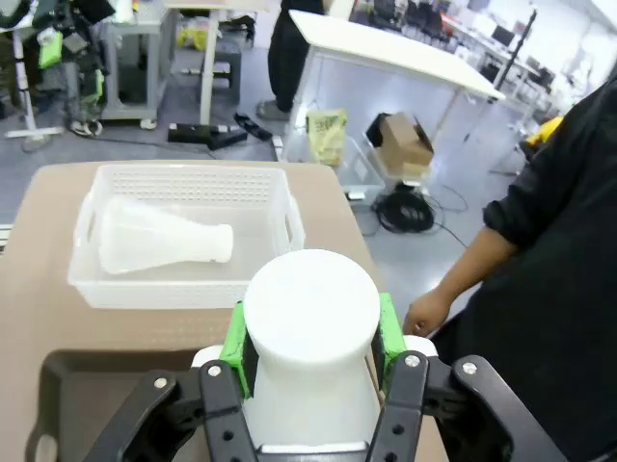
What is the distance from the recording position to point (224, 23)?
3192 millimetres

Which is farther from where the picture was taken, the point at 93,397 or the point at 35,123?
the point at 35,123

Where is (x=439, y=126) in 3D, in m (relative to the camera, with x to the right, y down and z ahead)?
(0.825, -0.716, 2.044)

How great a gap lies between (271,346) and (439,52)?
7.809 feet

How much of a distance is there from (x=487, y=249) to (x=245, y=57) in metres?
3.333

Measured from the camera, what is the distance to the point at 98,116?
1.859 m

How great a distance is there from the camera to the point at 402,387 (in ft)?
0.312

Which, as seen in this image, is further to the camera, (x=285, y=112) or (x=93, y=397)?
(x=285, y=112)

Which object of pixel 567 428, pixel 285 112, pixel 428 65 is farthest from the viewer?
pixel 285 112

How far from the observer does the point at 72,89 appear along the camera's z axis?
1.713m

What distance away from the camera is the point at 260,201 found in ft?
1.828

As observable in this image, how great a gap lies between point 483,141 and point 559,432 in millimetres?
3598

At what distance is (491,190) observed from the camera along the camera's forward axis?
2607 millimetres

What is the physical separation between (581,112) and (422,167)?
5.475ft

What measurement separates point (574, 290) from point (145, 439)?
42.3 centimetres

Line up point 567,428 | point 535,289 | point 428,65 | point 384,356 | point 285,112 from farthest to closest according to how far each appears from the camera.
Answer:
point 285,112 > point 428,65 > point 535,289 > point 567,428 > point 384,356

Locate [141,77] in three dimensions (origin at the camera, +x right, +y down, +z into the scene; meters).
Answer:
(-1.134, -1.089, 1.991)

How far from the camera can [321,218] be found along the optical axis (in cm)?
60.3

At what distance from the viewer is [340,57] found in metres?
1.433

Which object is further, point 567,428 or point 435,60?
point 435,60

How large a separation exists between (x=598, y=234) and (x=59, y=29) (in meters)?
0.624

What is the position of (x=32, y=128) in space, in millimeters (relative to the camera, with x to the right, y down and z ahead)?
(-1837, -733, 1704)

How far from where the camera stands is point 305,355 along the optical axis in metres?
0.116
